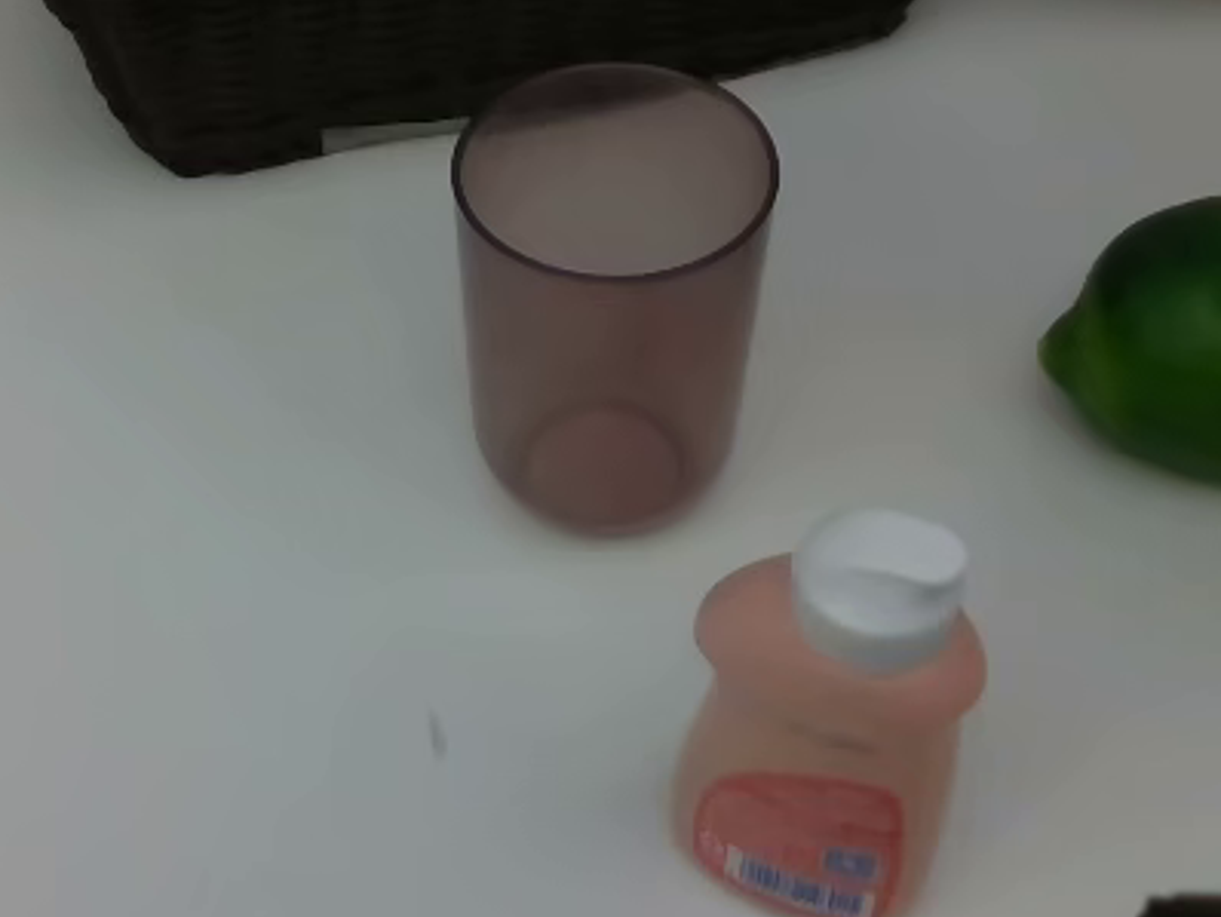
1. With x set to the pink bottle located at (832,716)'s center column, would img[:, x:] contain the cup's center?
no
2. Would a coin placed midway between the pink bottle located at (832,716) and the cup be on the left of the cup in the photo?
no
